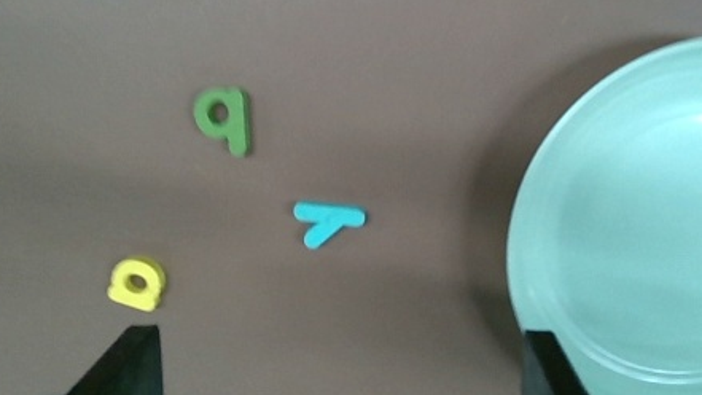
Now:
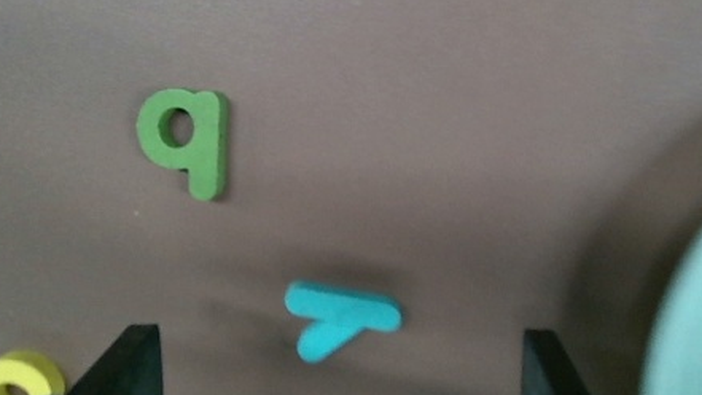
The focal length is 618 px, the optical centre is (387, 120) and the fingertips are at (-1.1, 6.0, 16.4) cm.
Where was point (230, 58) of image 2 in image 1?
[247, 67]
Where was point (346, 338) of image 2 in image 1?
[332, 232]
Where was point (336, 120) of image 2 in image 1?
[316, 100]
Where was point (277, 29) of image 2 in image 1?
[274, 47]
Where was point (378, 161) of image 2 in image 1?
[344, 123]
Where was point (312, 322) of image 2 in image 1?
[311, 224]
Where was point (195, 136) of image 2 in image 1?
[229, 118]
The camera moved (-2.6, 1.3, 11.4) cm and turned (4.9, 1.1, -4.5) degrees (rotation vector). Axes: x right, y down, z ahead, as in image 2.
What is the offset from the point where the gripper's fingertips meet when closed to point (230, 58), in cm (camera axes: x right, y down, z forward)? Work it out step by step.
In image 1: (247, 67)
Lens distortion: small
With the camera's turn undone = (247, 67) rotated by (-4.9, -1.1, 4.5) degrees = (238, 109)
Shift in y = 109 - 58 = 51 px
Pixels from centre = 109 - 120 = -11 px
Depth = (focal length × move down - pixels from centre × move ahead) / shift = (618 × 1.3 - (-11) × 11.4) / 51 = (803.4 - (-125.4)) / 51 = 928.8 / 51 = 18.2 cm
Right of the camera = (x - centre x) × depth / focal length = (230 - 387) × 18.2 / 618 = -4.6 cm
Down from the camera = (y - centre y) × depth / focal length = (58 - 120) × 18.2 / 618 = -1.8 cm
From the fingertips = (right, down, depth) - fingertips = (-4.6, -1.8, 18.2) - (-1.1, 6.0, 16.4) = (-3.5, -7.8, 1.8) cm
Would closing now pinch that exact spot? no
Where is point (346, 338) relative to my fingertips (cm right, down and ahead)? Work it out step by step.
In image 1: (332, 232)
Lens distortion: small
With the camera's turn undone = (332, 232) rotated by (-4.9, -1.1, 4.5) degrees = (308, 283)
Shift in y = 283 - 338 = -55 px
Pixels from centre = 283 - 120 = 163 px
Depth = (focal length × move down - pixels from centre × move ahead) / shift = (618 × 1.3 - 163 × 11.4) / (-55) = (803.4 - 1858.2) / (-55) = -1054.8 / (-55) = 19.2 cm
Right of the camera = (x - centre x) × depth / focal length = (346 - 387) × 19.2 / 618 = -1.3 cm
Down from the camera = (y - centre y) × depth / focal length = (338 - 120) × 19.2 / 618 = 6.8 cm
From the fingertips = (right, down, depth) - fingertips = (-1.3, 6.8, 19.2) - (-1.1, 6.0, 16.4) = (-0.2, 0.8, 2.8) cm
Would closing now pinch that exact spot? no
